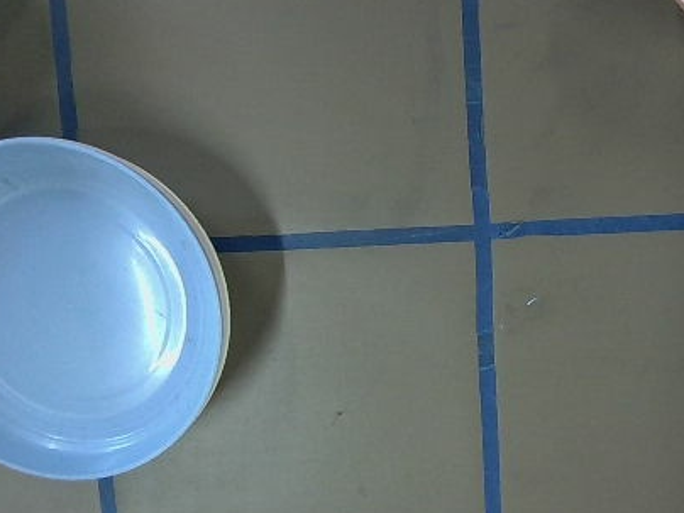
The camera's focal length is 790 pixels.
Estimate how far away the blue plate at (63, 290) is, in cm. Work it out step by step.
Physical size ≈ 20.3 cm
Edge pixels: (64, 141), (64, 478)
Apparent size = 478 − 141 = 337 px
Distance from the camera = focal length × physical size / apparent size = 790 × 20.3 / 337 = 47.6 cm
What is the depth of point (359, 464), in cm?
49.9
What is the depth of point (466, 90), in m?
0.466
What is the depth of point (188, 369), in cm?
47.4
